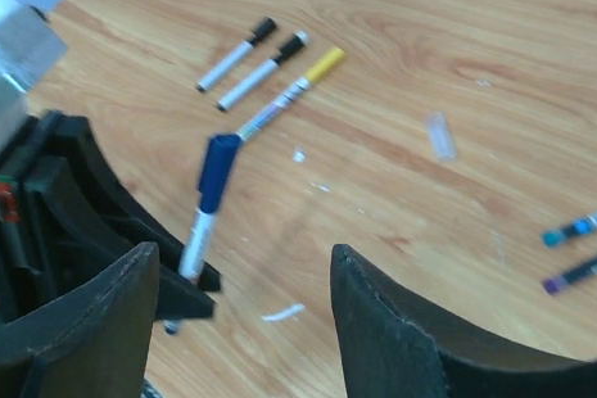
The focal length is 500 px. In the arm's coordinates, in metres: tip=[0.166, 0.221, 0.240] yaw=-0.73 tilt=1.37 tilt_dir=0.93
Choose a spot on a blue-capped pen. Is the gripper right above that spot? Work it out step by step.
Blue-capped pen: pixel (221, 150)
Going straight down, the gripper lands at: (365, 368)
Gap right in the picture ≈ -0.019 m
Gap up in the picture ≈ 0.061 m
Picture right, in the arm's axes = (cos(yaw), sin(yaw)) = (cos(-0.73), sin(-0.73)) = (0.745, -0.667)
Picture up, in the arm's axes = (-sin(yaw), cos(yaw)) = (0.667, 0.745)
Move = gap right × picture right + gap up × picture up = -0.019 × (0.745, -0.667) + 0.061 × (0.667, 0.745) = (0.027, 0.058) m
New position = tip + move = (0.166, 0.221) + (0.027, 0.058) = (0.193, 0.279) m
Distance to move = √(0.027² + 0.058²) = 0.064 m
Lined up (within 0.02 m)? 0.064 ≥ 0.02, so no
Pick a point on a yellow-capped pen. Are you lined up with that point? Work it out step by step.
Yellow-capped pen: pixel (330, 60)
Going straight down, the gripper lands at: (365, 368)
Gap right in the picture ≈ -0.002 m
Gap up in the picture ≈ 0.266 m
Picture right, in the arm's axes = (cos(yaw), sin(yaw)) = (cos(-0.73), sin(-0.73)) = (0.745, -0.667)
Picture up, in the arm's axes = (-sin(yaw), cos(yaw)) = (0.667, 0.745)
Move = gap right × picture right + gap up × picture up = -0.002 × (0.745, -0.667) + 0.266 × (0.667, 0.745) = (0.176, 0.200) m
New position = tip + move = (0.166, 0.221) + (0.176, 0.200) = (0.342, 0.421) m
Distance to move = √(0.176² + 0.200²) = 0.266 m
Lined up (within 0.02 m)? 0.266 ≥ 0.02, so no
